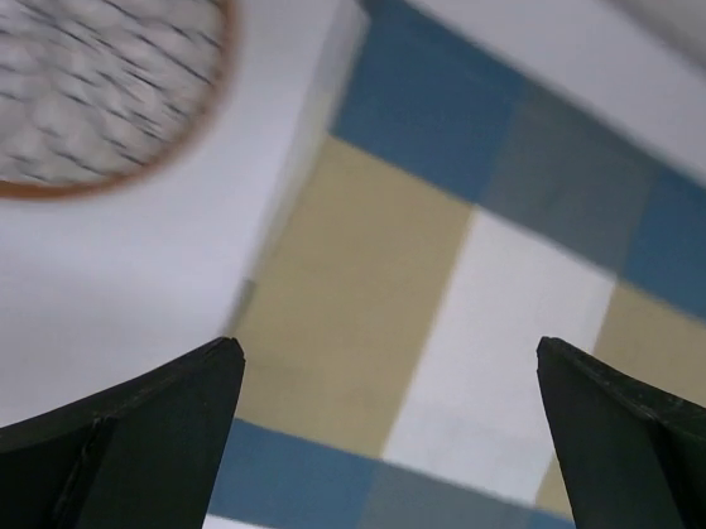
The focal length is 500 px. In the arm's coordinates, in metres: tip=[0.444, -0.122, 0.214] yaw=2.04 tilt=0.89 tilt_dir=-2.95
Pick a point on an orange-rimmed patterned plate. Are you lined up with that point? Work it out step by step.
Orange-rimmed patterned plate: pixel (90, 85)
Spot straight below the gripper: (307, 305)
Gap right in the picture ≈ -0.124 m
Gap up in the picture ≈ 0.130 m
Picture right, in the arm's axes = (cos(yaw), sin(yaw)) = (cos(2.04), sin(2.04)) = (-0.452, 0.892)
Picture up, in the arm's axes = (-sin(yaw), cos(yaw)) = (-0.892, -0.452)
Move = gap right × picture right + gap up × picture up = -0.124 × (-0.452, 0.892) + 0.130 × (-0.892, -0.452) = (-0.060, -0.169) m
Goal = tip + move = (0.444, -0.122) + (-0.060, -0.169) = (0.384, -0.291) m
Length of the move = √((-0.060)² + (-0.169)²) = 0.179 m
Lined up (within 0.02 m)? 0.179 ≥ 0.02, so no
